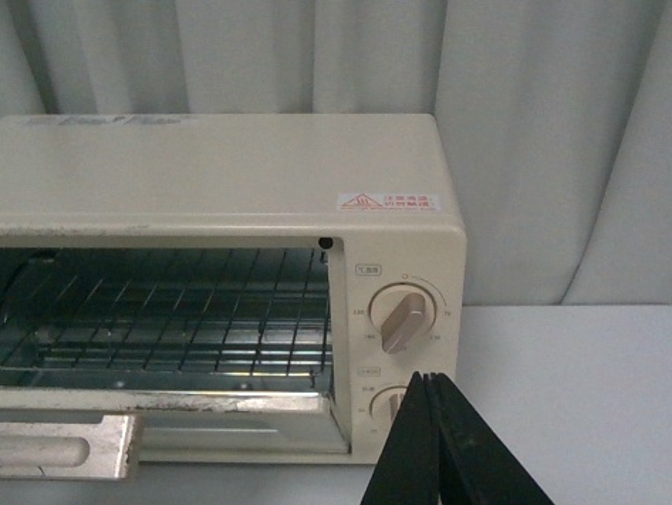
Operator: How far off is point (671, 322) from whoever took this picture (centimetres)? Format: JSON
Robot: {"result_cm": 54.1}
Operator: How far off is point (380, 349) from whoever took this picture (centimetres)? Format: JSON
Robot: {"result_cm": 32.5}
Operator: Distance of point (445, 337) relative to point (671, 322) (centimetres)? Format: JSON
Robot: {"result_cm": 35.1}
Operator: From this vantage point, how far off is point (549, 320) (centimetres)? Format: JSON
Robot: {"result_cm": 54.9}
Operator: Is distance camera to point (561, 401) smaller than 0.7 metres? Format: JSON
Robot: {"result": true}
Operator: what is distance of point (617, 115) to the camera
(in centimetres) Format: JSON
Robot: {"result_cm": 45.9}
